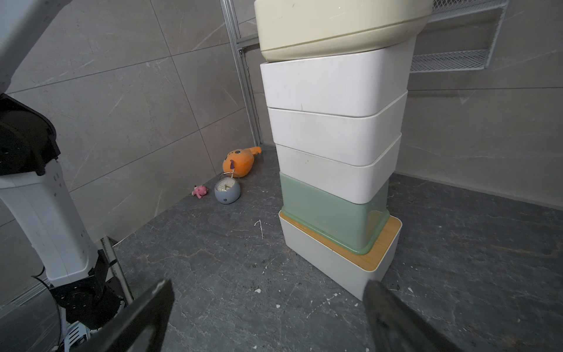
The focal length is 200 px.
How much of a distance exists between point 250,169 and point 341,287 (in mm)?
513

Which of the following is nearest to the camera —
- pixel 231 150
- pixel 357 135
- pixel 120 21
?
pixel 357 135

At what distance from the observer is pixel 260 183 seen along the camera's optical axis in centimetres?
72.0

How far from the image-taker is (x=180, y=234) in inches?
23.30

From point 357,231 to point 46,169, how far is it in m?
0.47

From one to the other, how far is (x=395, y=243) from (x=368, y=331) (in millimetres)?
147

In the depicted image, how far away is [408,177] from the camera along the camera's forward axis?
59.2 centimetres

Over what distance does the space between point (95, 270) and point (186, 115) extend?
55.9 centimetres

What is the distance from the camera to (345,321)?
34.0cm

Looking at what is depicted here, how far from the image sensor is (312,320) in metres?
0.35

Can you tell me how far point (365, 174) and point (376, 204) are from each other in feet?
0.27

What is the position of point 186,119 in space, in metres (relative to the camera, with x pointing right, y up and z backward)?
(-0.329, 0.208, -0.771)

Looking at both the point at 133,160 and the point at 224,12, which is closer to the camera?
the point at 133,160

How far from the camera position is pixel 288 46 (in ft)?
0.79

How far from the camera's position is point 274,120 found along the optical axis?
0.33 meters

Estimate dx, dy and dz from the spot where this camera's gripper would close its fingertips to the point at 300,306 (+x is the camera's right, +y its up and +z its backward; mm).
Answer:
(55, -179, -277)

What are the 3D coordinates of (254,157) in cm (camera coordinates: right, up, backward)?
(-7.5, 7.8, -88.6)

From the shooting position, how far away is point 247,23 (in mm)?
770

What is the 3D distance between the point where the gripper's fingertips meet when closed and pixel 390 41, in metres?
0.22

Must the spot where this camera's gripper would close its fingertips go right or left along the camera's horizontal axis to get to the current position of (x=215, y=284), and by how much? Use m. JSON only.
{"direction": "left", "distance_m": 0.126}

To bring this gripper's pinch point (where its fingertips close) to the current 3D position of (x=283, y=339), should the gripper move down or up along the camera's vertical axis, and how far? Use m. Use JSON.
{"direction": "down", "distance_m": 0.210}

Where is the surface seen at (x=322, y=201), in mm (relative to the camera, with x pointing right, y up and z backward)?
(87, -39, -334)

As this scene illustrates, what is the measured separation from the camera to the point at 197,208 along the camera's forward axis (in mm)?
677

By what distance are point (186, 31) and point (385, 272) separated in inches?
35.37

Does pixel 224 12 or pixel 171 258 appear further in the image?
pixel 224 12

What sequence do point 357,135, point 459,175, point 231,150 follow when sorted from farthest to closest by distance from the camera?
point 231,150 > point 459,175 > point 357,135

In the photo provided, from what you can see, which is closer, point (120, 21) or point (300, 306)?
point (300, 306)
